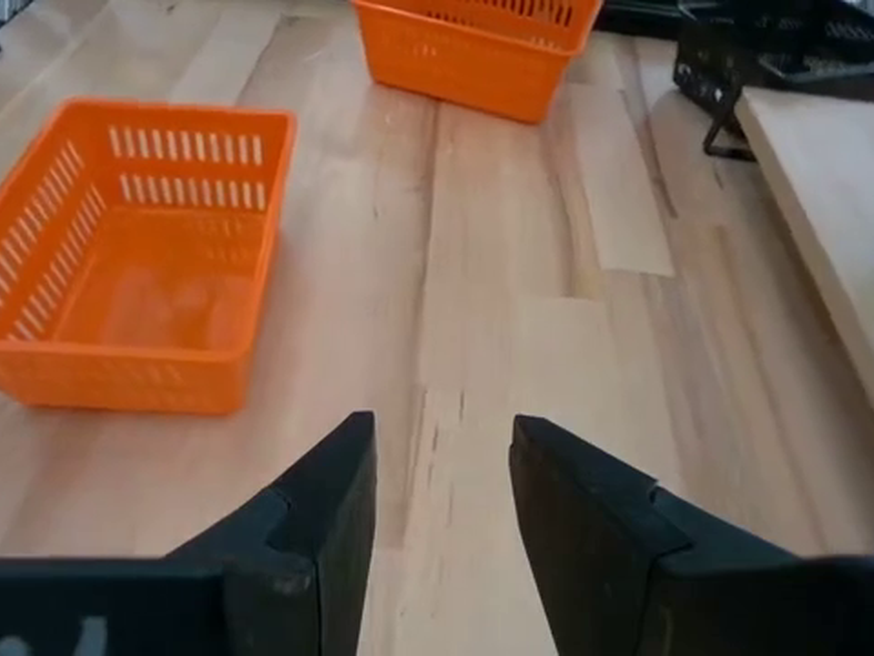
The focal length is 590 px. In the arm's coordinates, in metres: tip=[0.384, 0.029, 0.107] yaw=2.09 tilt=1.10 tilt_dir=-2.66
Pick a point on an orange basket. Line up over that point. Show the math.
Orange basket: at (90, 307)
Where the gripper would land: (401, 623)
Error right in the picture ≈ -0.144 m
Error up in the picture ≈ 0.129 m
Picture right, in the arm's axes = (cos(yaw), sin(yaw)) = (cos(2.09), sin(2.09)) = (-0.496, 0.868)
Picture up, in the arm's axes = (-sin(yaw), cos(yaw)) = (-0.868, -0.496)
Move = error right × picture right + error up × picture up = -0.144 × (-0.496, 0.868) + 0.129 × (-0.868, -0.496) = (-0.041, -0.189) m
Goal = tip + move = (0.384, 0.029) + (-0.041, -0.189) = (0.343, -0.160) m
Length of the move = √((-0.041)² + (-0.189)²) = 0.193 m
Lined up before moving (within 0.02 m)? 0.193 ≥ 0.02, so no
